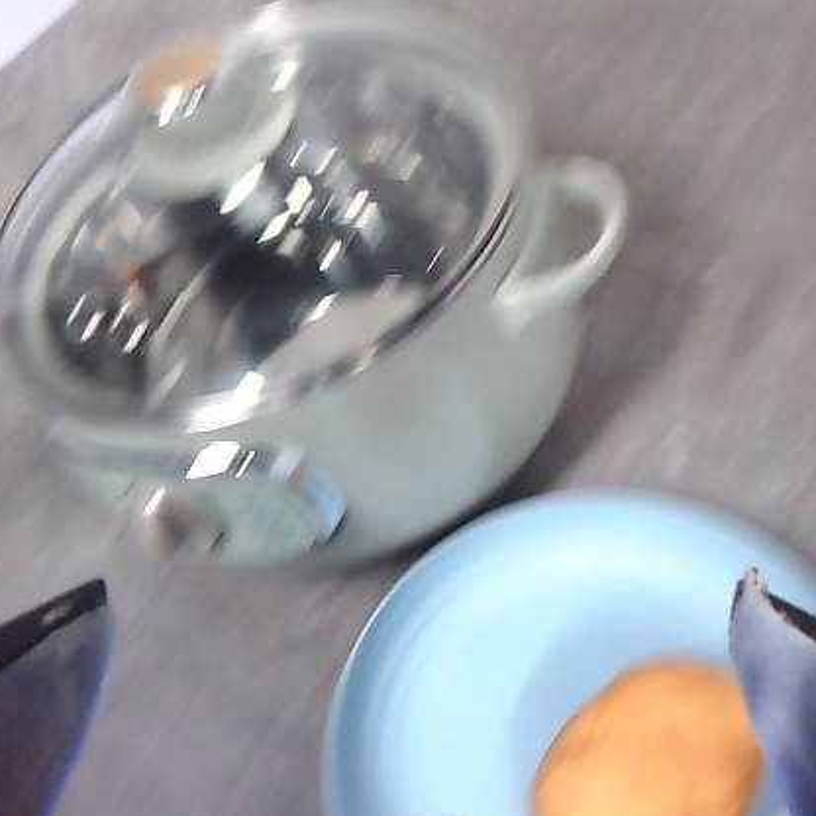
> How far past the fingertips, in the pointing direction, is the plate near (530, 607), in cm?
20.3
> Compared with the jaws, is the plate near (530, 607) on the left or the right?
right
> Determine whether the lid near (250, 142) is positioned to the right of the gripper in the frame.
no
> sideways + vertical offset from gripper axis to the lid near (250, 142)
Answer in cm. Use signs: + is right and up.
-6.7, 5.4
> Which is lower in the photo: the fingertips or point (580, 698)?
point (580, 698)
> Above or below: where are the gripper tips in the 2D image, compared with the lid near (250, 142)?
below
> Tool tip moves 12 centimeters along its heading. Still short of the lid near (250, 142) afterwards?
yes
